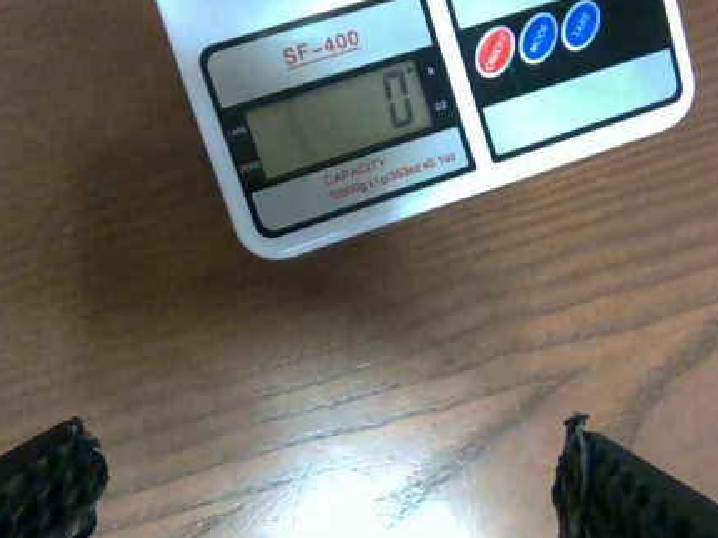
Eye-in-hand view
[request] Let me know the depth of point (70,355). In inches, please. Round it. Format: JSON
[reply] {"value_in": 6}
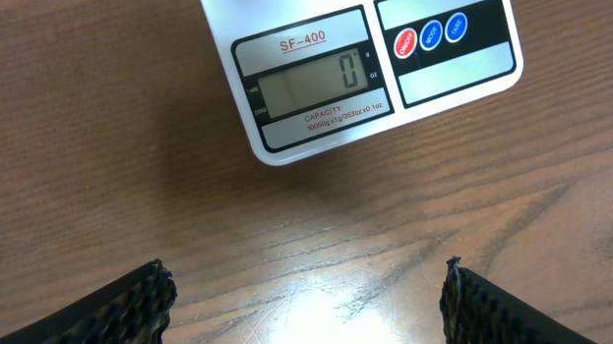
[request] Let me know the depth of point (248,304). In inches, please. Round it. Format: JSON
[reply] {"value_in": 7}
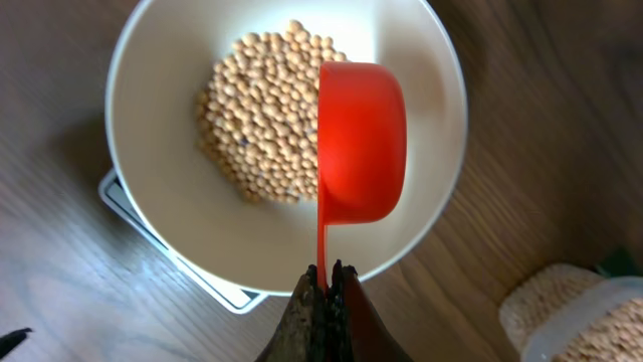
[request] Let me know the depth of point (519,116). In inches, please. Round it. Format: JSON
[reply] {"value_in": 10}
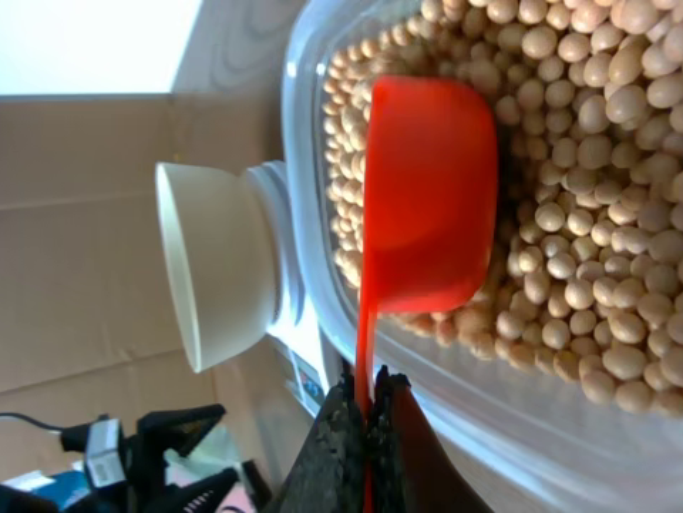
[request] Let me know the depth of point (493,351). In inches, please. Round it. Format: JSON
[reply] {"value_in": 5}
